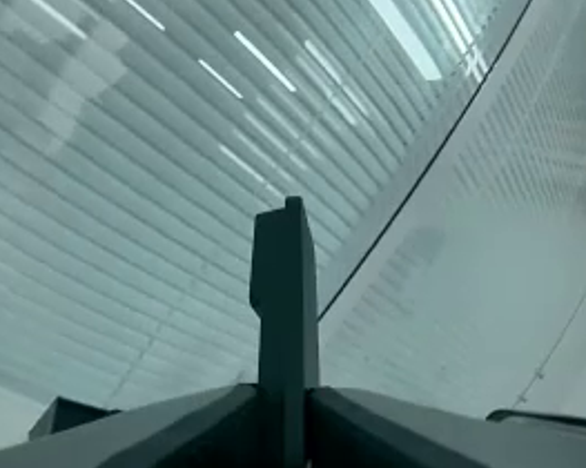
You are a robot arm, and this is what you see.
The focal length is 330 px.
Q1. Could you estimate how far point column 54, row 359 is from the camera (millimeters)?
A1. 319 mm

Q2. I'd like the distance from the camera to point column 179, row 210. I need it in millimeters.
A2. 336 mm

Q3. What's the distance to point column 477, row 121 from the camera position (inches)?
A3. 17.0 in

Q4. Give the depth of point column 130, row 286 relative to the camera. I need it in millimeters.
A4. 337 mm

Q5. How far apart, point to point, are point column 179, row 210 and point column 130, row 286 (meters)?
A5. 0.100 m

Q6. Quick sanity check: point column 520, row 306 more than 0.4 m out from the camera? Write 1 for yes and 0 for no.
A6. 1

